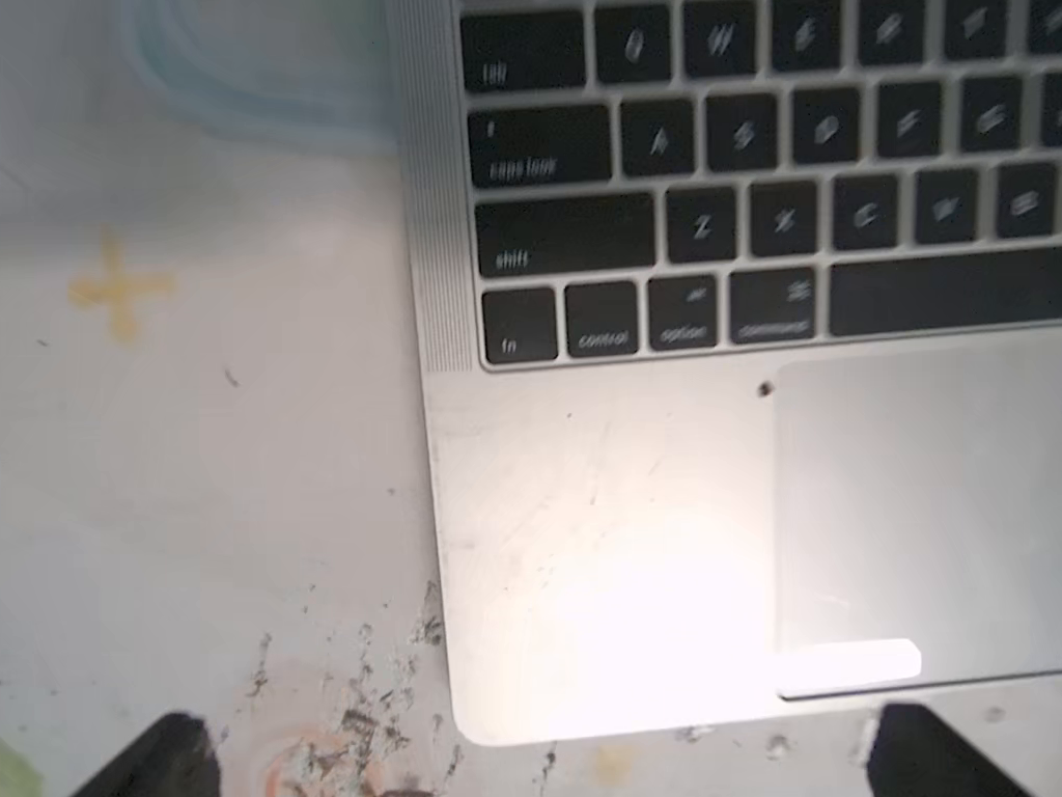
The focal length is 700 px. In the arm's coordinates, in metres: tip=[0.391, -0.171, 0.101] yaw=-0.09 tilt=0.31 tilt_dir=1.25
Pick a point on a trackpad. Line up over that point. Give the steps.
Trackpad: at (1038, 506)
Going straight down, the gripper lands at: (521, 485)
Gap right in the picture ≈ 0.133 m
Gap up in the picture ≈ -0.008 m
Picture right, in the arm's axes = (cos(yaw), sin(yaw)) = (cos(-0.09), sin(-0.09)) = (0.996, -0.090)
Picture up, in the arm's axes = (-sin(yaw), cos(yaw)) = (0.090, 0.996)
Move = gap right · picture right + gap up · picture up = 0.133 · (0.996, -0.090) + (-0.008) · (0.090, 0.996) = (0.132, -0.020) m
Target = tip + move = (0.391, -0.171) + (0.132, -0.020) = (0.523, -0.191) m
Distance to move = √(0.132² + (-0.020)²) = 0.134 m
Already lined up (within 0.02 m)? 0.134 ≥ 0.02, so no
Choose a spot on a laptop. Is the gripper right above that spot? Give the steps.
Laptop: at (976, 27)
Going straight down, the gripper lands at: (521, 485)
Gap right in the picture ≈ 0.101 m
Gap up in the picture ≈ 0.101 m
Picture right, in the arm's axes = (cos(yaw), sin(yaw)) = (cos(-0.09), sin(-0.09)) = (0.996, -0.090)
Picture up, in the arm's axes = (-sin(yaw), cos(yaw)) = (0.090, 0.996)
Move = gap right · picture right + gap up · picture up = 0.101 · (0.996, -0.090) + 0.101 · (0.090, 0.996) = (0.110, 0.092) m
Target = tip + move = (0.391, -0.171) + (0.110, 0.092) = (0.501, -0.079) m
Distance to move = √(0.110² + 0.092²) = 0.143 m
Lined up (within 0.02 m)? 0.143 ≥ 0.02, so no
